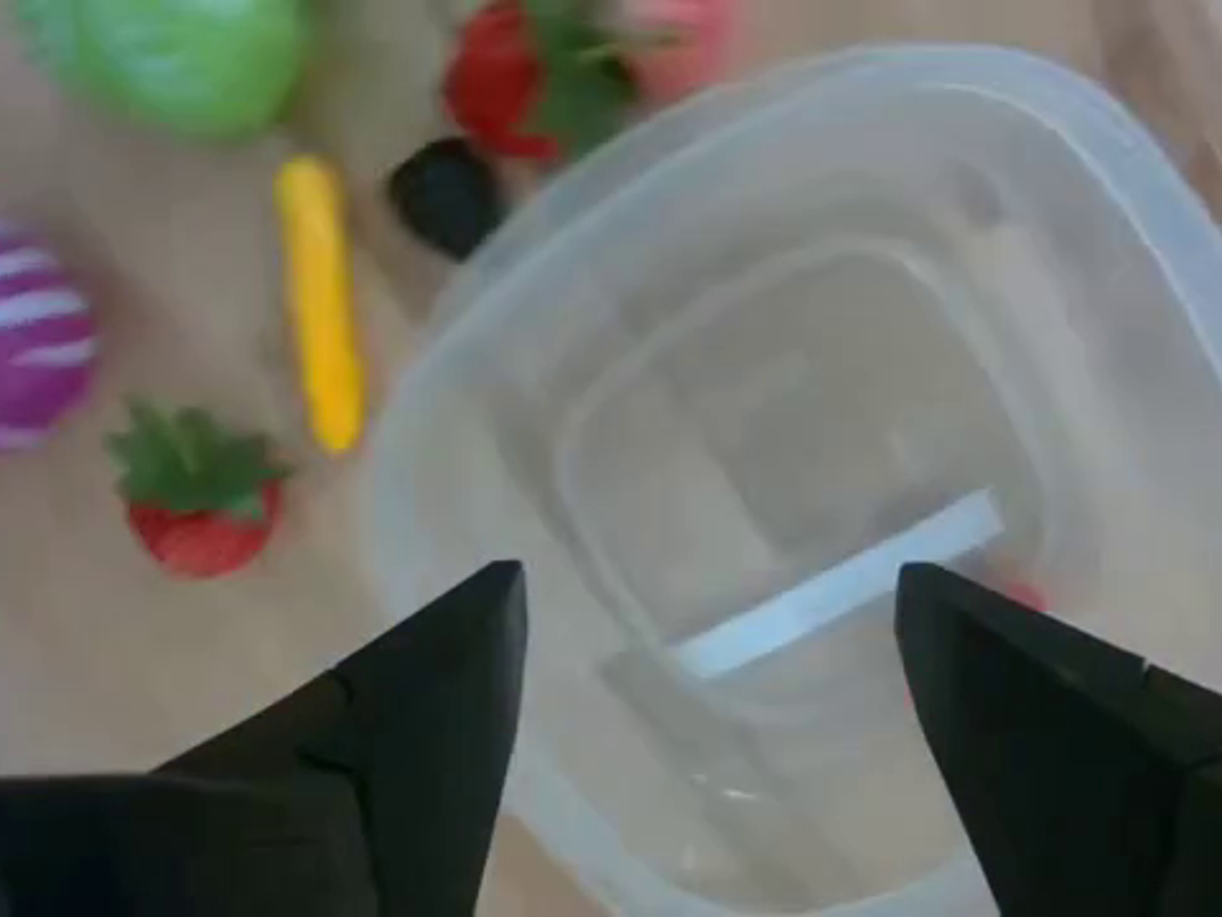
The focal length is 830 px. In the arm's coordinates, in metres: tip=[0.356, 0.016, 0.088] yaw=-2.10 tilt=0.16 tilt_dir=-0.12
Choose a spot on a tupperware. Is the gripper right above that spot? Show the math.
Tupperware: at (866, 459)
Spot straight below the gripper: (724, 450)
Error right in the image ≈ 0.035 m
Error up in the image ≈ -0.002 m
Image right, in the arm's axes = (cos(yaw), sin(yaw)) = (cos(-2.10), sin(-2.10)) = (-0.505, -0.863)
Image up, in the arm's axes = (-sin(yaw), cos(yaw)) = (0.863, -0.505)
Move = error right × image right + error up × image up = 0.035 × (-0.505, -0.863) + (-0.002) × (0.863, -0.505) = (-0.019, -0.029) m
New position = tip + move = (0.356, 0.016) + (-0.019, -0.029) = (0.337, -0.013) m
Length of the move = √((-0.019)² + (-0.029)²) = 0.035 m
Lined up (within 0.02 m)? 0.035 ≥ 0.02, so no
